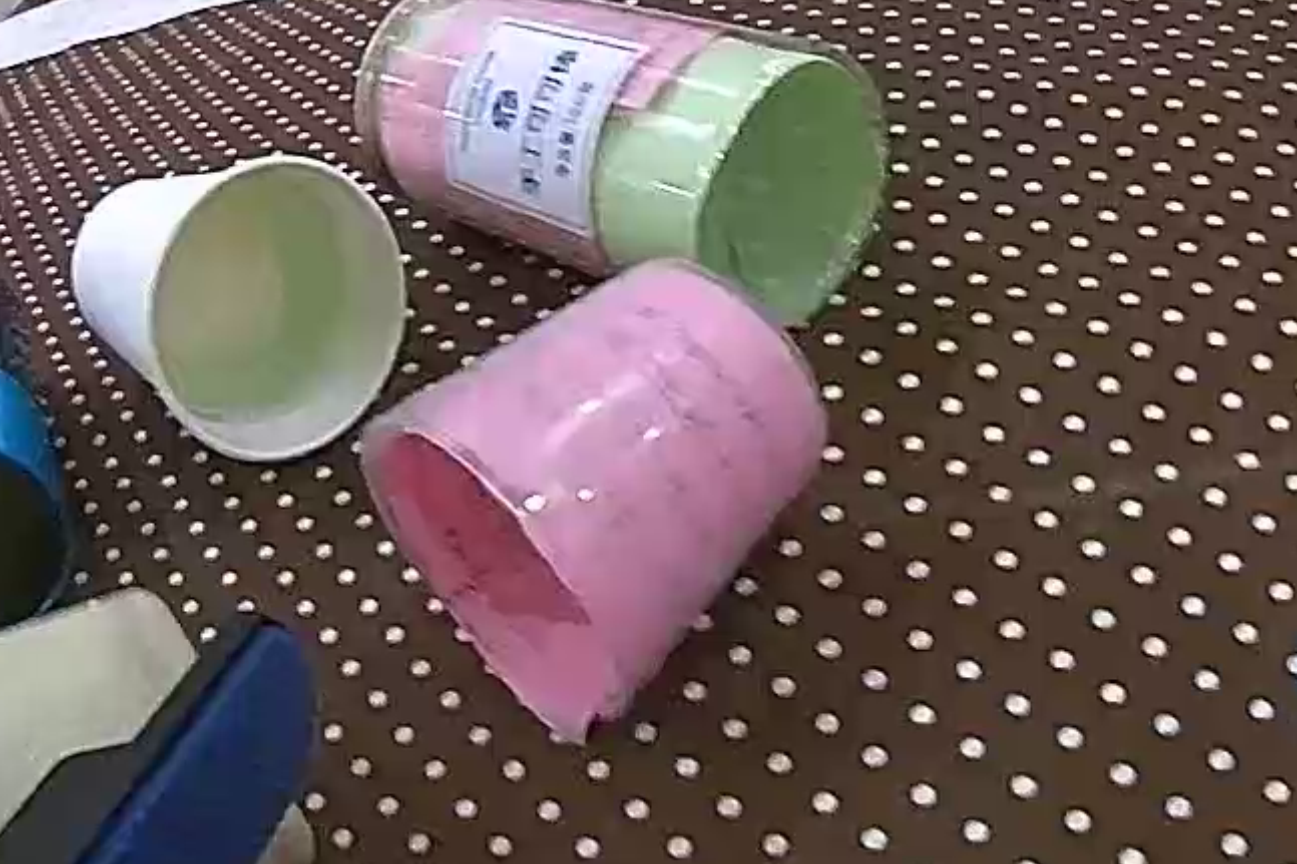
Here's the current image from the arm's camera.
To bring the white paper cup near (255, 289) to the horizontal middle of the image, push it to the right.
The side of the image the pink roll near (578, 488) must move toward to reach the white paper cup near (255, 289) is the left.
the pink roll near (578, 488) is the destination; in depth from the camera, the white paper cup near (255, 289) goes closer
